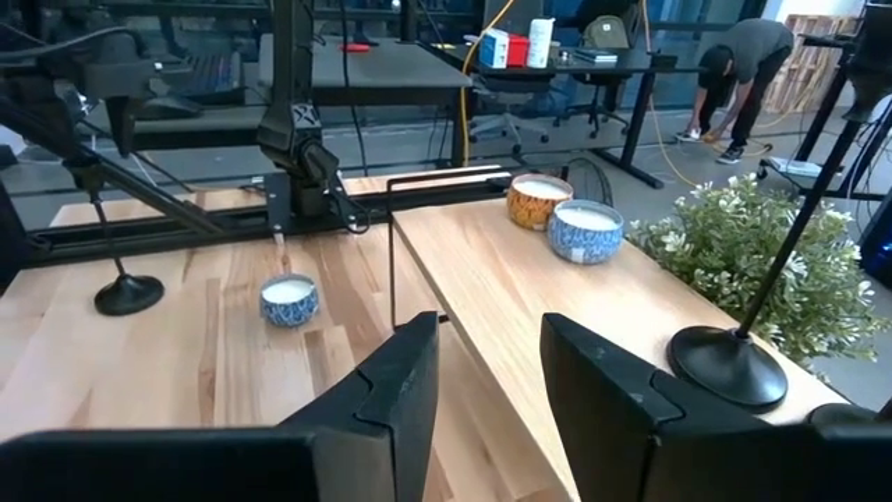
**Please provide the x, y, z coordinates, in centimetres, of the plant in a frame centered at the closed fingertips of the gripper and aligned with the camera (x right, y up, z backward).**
(19.5, 2.5, -24.8)

